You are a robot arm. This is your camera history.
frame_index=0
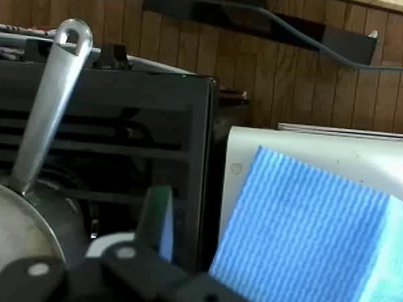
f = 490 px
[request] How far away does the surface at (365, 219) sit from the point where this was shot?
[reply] 45.1 centimetres
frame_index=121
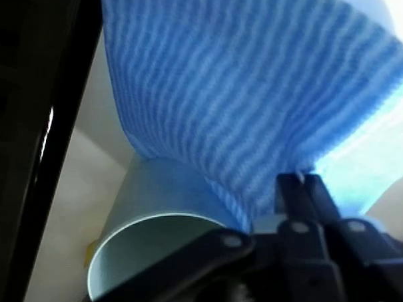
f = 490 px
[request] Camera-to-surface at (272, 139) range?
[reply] 18.3 centimetres
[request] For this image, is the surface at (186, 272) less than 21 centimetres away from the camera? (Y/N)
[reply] Y
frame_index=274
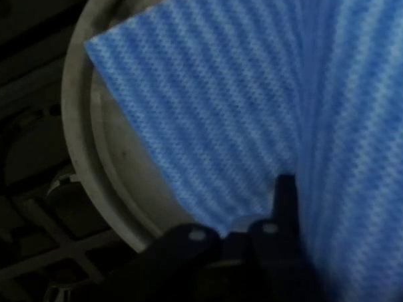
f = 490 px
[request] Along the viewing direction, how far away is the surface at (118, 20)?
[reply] 16.5 centimetres
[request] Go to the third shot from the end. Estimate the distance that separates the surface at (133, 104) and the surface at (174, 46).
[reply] 92.1 centimetres
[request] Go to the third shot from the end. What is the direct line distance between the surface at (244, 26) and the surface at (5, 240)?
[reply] 89.8 centimetres
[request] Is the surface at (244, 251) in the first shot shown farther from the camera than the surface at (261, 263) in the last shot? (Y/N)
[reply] Y
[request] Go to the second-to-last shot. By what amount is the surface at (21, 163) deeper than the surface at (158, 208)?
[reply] 8.5 centimetres
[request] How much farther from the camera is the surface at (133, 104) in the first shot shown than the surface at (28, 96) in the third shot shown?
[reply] 26.7 centimetres
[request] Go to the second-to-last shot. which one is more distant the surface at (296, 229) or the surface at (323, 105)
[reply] the surface at (323, 105)
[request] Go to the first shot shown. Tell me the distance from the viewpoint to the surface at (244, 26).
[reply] 118.8 centimetres
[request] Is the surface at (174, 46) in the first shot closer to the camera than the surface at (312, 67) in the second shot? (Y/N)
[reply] N
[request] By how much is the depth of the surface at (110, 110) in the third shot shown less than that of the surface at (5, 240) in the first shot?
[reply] 23.8 centimetres
